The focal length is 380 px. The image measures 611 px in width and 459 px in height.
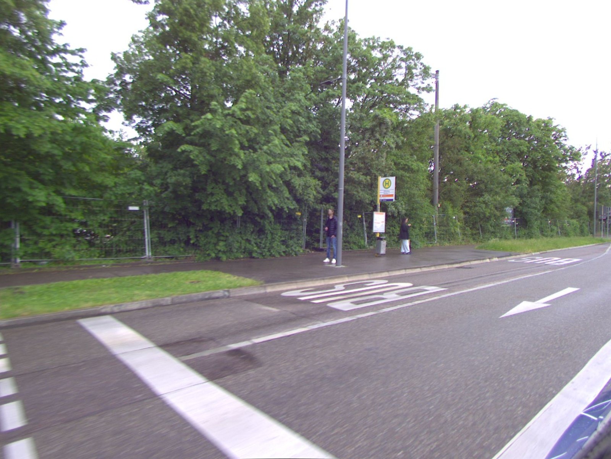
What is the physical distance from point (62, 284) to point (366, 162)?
14.0 meters

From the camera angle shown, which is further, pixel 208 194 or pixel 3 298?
pixel 208 194

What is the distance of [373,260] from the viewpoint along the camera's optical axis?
1469 centimetres

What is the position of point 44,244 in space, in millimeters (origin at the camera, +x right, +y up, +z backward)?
(-7252, -395, -10188)

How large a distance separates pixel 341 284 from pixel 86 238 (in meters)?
9.66

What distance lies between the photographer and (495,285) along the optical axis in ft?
33.2

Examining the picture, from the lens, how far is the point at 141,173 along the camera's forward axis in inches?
534

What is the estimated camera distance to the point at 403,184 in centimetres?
2165

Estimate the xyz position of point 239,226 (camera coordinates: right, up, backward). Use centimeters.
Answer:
(-256, 12, -1453)

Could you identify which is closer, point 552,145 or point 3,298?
point 3,298

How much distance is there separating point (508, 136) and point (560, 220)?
1243 cm

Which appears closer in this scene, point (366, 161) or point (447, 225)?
point (366, 161)

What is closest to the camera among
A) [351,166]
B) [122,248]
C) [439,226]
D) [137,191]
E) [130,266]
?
[130,266]

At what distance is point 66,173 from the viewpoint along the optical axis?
1156 centimetres

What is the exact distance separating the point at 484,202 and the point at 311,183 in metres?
18.3

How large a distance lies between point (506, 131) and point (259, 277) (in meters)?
43.0

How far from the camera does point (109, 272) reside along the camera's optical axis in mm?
9862

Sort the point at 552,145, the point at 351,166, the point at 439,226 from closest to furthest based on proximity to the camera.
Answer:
1. the point at 351,166
2. the point at 439,226
3. the point at 552,145

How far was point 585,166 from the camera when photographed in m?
58.9

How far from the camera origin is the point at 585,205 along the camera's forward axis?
49.8 metres

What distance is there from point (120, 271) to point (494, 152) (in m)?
36.4

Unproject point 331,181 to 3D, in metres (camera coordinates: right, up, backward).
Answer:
(1.21, 2.15, -17.82)

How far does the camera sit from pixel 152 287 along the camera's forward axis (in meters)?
8.02
